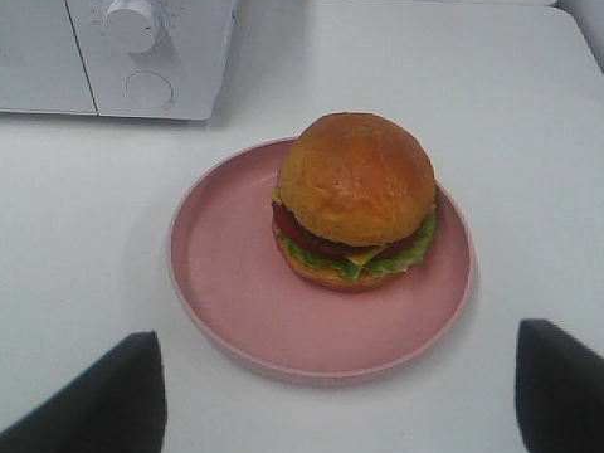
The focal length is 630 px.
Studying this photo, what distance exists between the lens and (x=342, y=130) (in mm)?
388

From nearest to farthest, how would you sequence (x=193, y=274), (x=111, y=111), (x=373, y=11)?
(x=193, y=274)
(x=111, y=111)
(x=373, y=11)

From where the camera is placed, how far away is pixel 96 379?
98 millimetres

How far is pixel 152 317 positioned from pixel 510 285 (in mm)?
246

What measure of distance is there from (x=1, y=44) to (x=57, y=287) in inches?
7.58

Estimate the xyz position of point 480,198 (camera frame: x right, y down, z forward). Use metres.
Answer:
(0.143, -0.023, 0.497)

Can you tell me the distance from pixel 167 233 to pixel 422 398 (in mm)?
195

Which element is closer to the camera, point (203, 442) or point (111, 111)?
point (203, 442)

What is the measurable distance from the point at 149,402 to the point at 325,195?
267 millimetres

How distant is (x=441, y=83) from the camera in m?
0.60

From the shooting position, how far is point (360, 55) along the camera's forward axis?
2.055 ft

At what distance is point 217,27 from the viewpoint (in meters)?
0.53

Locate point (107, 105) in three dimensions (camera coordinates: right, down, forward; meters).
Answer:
(-0.157, -0.099, 0.518)

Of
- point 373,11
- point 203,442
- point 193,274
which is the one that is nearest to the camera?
point 203,442

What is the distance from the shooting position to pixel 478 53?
635 millimetres

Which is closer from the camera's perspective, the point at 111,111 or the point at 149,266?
the point at 149,266

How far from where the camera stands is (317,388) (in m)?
0.39

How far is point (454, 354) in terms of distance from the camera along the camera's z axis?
15.87 inches

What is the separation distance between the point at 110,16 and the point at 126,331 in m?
0.21

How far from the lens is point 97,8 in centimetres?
45.3

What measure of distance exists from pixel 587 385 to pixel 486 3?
27.25 inches

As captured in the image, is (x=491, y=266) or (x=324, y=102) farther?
(x=324, y=102)

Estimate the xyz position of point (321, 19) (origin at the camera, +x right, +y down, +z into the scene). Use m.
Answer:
(0.021, -0.222, 0.668)
